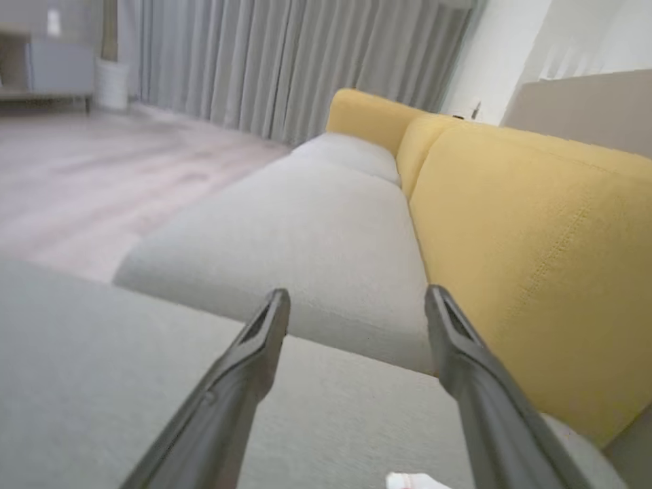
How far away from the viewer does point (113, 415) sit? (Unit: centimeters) I'd estimate 25.5 centimeters.
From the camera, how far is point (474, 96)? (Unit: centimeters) Looks like 212.4 centimeters.
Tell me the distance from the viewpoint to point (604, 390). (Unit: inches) It's roughly 17.5 inches from the lens.
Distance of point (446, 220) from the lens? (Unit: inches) 32.2 inches, roughly.
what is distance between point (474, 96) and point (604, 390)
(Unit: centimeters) Close to 210.4 centimeters.
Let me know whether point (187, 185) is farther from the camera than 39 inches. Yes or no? Yes
